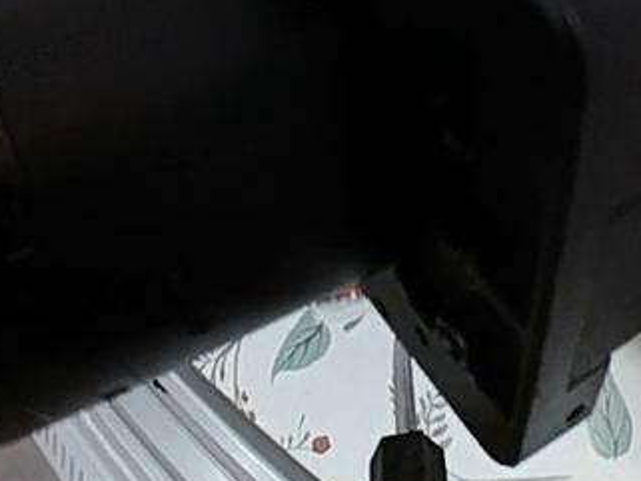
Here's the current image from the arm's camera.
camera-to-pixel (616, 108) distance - 1.6 in.
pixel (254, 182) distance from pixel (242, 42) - 0.5 in.
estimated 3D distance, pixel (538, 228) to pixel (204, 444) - 9.1 in.
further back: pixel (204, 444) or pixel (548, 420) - Pixel (204, 444).
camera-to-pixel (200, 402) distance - 10.1 in.
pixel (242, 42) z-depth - 2.4 in.
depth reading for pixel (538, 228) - 1.9 in.
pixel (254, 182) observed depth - 2.5 in.
